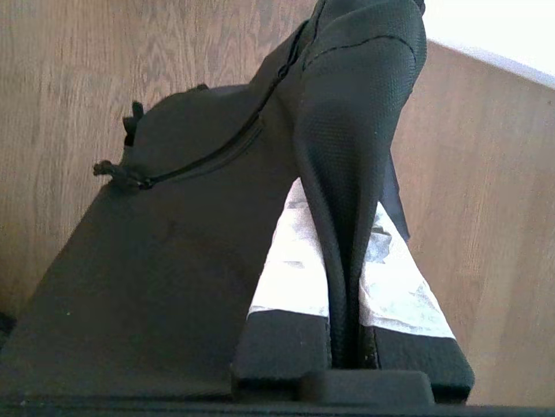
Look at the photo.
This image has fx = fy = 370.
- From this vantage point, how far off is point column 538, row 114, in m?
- 0.906 meters
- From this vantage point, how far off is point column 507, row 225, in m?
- 0.924 meters
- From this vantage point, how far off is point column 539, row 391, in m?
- 1.023 meters
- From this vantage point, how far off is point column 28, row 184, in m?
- 0.574 meters
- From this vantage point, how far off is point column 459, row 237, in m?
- 0.891 meters
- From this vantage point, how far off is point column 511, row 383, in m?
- 0.988 meters
